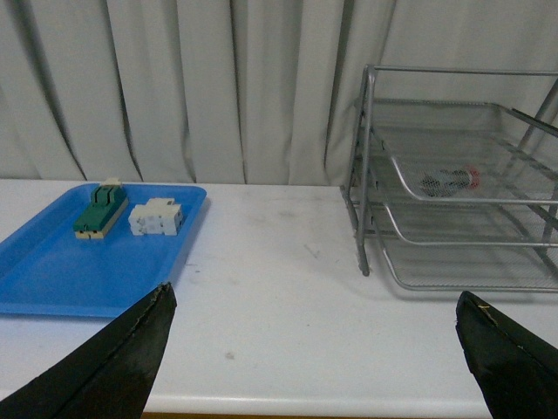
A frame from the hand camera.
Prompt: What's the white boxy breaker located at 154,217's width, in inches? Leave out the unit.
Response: 3.3

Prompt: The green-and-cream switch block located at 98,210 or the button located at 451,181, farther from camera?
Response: green-and-cream switch block

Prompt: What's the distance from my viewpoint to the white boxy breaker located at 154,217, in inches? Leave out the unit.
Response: 22.4

